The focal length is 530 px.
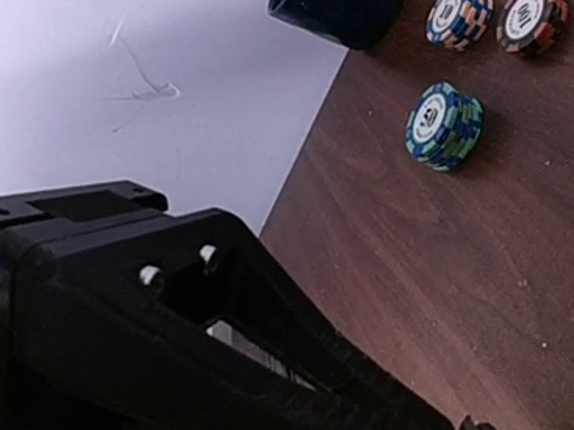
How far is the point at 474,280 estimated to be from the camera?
0.219 meters

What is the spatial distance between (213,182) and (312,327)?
0.468m

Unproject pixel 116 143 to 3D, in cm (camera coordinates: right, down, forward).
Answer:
(-18.2, -7.5, 54.4)

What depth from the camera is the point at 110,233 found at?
0.104 m

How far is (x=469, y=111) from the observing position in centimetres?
24.5

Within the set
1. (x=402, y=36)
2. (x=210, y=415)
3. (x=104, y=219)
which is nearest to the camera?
(x=210, y=415)

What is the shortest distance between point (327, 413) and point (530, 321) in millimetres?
122

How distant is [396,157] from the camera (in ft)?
1.060

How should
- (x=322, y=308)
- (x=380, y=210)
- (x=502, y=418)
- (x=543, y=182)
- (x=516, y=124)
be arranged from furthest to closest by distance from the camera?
(x=322, y=308) → (x=380, y=210) → (x=516, y=124) → (x=543, y=182) → (x=502, y=418)

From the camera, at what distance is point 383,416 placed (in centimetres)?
10.0

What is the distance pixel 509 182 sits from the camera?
0.716 feet

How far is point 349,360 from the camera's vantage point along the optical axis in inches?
4.50

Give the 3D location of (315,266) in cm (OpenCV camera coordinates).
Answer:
(2.0, 3.7, 38.1)

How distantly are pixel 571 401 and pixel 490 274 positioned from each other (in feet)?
0.234

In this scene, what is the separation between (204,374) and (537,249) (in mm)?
154

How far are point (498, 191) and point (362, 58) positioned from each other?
244 mm

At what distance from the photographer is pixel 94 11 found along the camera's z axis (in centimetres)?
47.8

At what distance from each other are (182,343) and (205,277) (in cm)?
4.1

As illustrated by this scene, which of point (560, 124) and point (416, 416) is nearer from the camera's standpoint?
point (416, 416)

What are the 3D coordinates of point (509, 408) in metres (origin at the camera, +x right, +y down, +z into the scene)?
(0.081, 0.073, 0.176)

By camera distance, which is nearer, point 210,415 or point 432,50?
point 210,415

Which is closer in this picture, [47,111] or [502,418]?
[502,418]

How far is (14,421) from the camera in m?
0.085
